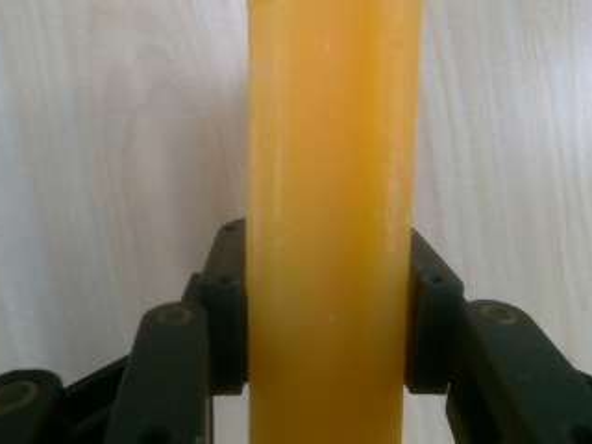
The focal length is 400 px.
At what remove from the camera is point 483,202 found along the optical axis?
0.602 ft

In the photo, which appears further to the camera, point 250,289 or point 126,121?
point 126,121

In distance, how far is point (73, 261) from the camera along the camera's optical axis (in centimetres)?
14.5

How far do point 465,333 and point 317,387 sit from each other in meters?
0.028

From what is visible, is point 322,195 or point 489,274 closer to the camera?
point 322,195

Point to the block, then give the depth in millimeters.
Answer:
[332, 185], 72 millimeters

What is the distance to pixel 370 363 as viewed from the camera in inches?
3.02

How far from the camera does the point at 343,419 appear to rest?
7.7 centimetres

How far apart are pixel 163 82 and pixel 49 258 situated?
7.8 centimetres

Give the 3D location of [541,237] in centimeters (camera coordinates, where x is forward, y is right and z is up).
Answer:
(19.3, 11.4, -0.7)

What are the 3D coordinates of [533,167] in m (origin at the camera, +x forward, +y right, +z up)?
(0.188, 0.108, 0.025)

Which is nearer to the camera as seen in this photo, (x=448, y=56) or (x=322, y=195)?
(x=322, y=195)

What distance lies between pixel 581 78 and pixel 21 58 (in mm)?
233

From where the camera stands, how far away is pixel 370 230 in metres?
0.074

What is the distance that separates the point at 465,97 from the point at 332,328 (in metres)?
0.141

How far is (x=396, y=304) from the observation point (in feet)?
0.254

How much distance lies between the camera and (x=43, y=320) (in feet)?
0.476

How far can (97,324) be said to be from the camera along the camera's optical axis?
150 millimetres
